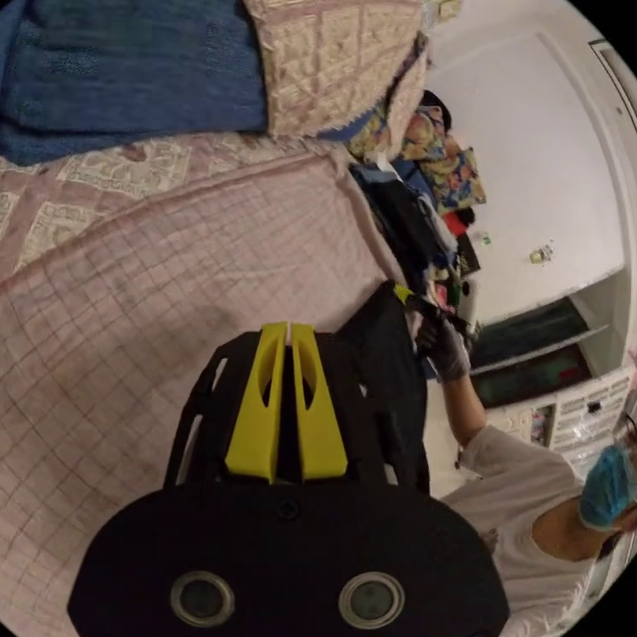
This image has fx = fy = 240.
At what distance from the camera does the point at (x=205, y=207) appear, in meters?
0.295

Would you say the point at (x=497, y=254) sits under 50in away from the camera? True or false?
false

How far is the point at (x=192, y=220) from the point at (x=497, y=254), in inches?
138.0

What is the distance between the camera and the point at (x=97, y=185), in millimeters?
180

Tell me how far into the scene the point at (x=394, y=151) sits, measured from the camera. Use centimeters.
152.1

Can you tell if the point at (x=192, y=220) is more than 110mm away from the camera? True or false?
true

